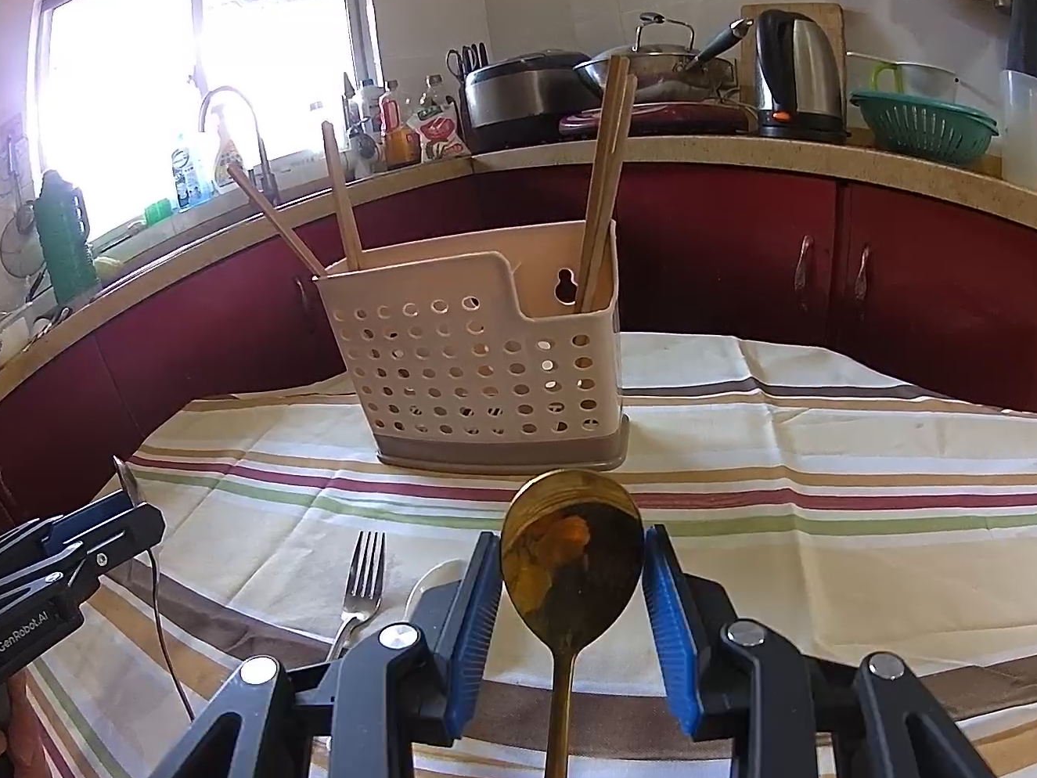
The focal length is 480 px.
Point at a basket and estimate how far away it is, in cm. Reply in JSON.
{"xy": [473, 361], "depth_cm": 26.9}
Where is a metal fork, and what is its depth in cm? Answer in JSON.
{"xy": [364, 588], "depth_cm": 23.6}
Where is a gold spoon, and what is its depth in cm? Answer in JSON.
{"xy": [573, 534], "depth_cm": 11.4}
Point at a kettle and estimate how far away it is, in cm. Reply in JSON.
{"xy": [799, 75], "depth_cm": 51.0}
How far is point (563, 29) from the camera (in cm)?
110.1
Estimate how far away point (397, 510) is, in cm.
29.2
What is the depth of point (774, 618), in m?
0.20
